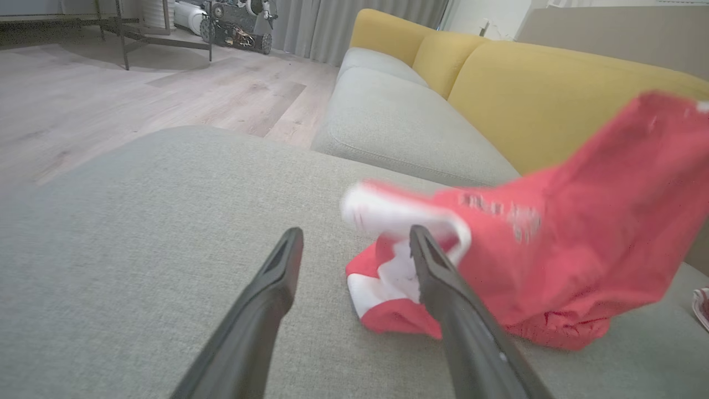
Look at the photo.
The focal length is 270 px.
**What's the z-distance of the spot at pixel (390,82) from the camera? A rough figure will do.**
Looks like 117 centimeters.

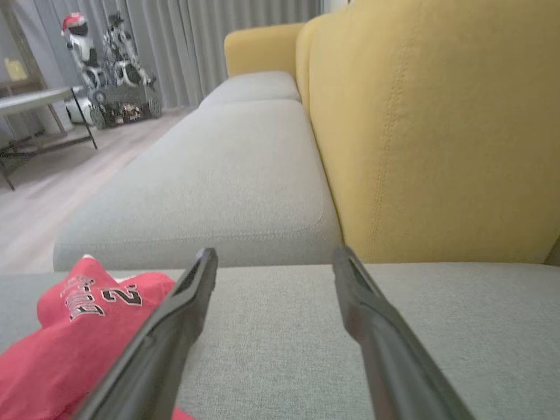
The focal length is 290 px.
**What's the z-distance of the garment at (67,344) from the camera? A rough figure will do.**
Looks like 18 centimeters.

